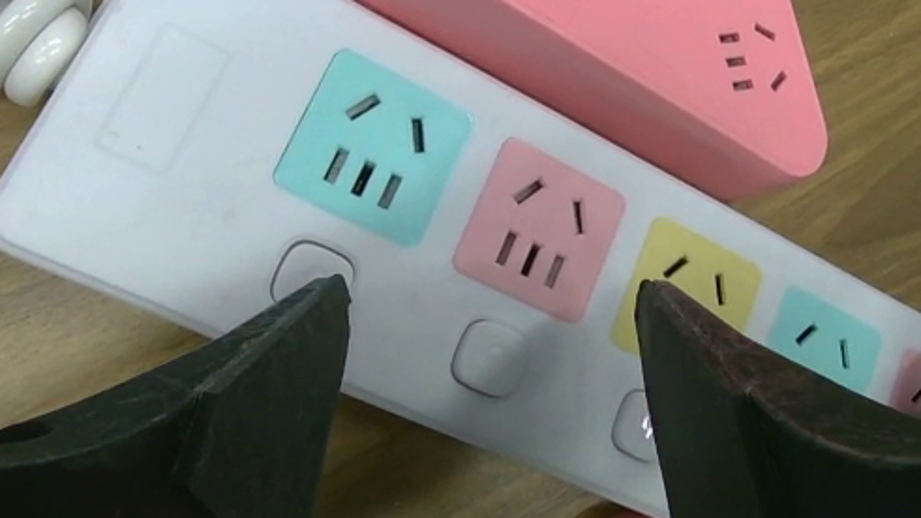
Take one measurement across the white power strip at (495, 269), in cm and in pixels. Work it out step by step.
Real size: about 7.6 cm
Edges: (414, 420), (573, 124)
Apparent size = sqrt((573 - 414)^2 + (420 - 124)^2) = 336 px
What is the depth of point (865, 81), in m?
0.245
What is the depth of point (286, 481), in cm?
11.3
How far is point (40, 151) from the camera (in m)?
0.136
